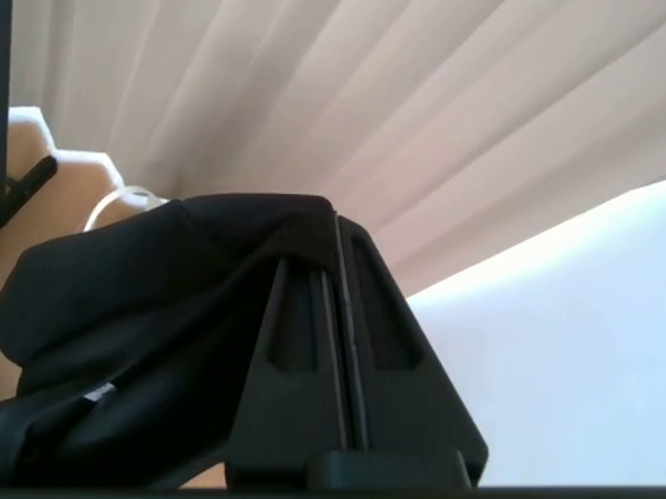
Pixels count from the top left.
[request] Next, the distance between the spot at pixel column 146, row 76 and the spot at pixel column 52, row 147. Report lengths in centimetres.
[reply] 41.1 cm
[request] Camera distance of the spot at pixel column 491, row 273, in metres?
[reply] 1.037 m
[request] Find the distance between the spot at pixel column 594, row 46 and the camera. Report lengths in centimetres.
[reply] 67.1 cm
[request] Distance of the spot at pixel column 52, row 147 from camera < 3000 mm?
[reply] yep
